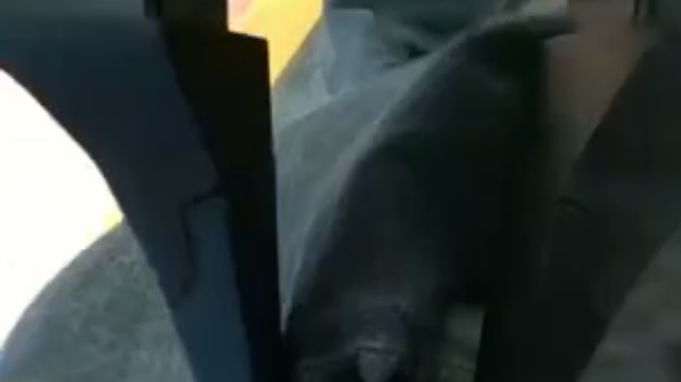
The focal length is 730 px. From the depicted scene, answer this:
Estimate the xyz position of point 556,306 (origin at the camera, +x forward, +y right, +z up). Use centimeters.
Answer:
(9.8, 2.9, -1.6)

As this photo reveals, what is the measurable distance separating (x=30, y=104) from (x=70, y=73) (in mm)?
375

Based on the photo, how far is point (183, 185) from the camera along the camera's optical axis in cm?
9.2

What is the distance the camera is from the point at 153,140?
89 millimetres

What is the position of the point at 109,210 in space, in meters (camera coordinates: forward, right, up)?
(0.382, -0.123, -0.010)

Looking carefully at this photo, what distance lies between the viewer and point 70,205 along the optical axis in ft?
1.28

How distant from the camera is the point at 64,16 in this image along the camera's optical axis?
0.08 meters

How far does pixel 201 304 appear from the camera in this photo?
0.318ft

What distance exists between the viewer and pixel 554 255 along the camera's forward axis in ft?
0.32

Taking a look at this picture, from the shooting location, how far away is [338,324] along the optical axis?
0.11m

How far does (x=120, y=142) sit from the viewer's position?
9.0 cm

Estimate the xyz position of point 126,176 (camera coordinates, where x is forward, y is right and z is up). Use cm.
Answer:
(9.2, -2.7, 0.2)

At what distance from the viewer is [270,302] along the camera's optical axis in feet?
0.36
